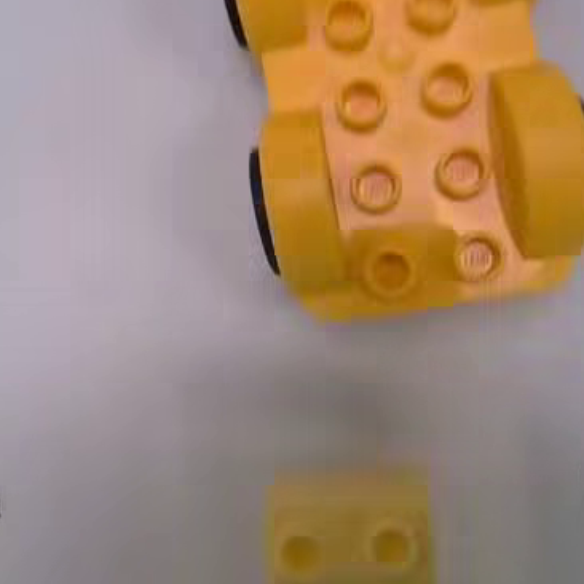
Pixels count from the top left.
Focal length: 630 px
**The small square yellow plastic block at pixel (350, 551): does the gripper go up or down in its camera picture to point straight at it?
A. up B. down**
B.

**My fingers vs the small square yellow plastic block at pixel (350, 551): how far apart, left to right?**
right: 1.1 centimetres

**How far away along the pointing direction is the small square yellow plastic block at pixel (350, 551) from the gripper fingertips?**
0.9 centimetres

